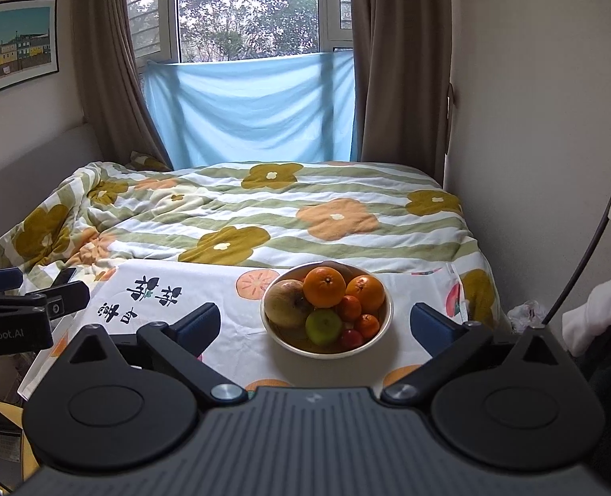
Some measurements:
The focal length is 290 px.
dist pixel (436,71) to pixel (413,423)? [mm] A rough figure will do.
1630 mm

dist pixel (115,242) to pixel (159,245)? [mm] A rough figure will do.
233 mm

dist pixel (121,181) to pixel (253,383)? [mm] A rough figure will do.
1431 mm

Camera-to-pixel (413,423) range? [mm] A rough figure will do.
48 mm

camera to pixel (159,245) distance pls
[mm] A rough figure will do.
976 mm

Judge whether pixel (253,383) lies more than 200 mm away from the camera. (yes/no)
Yes

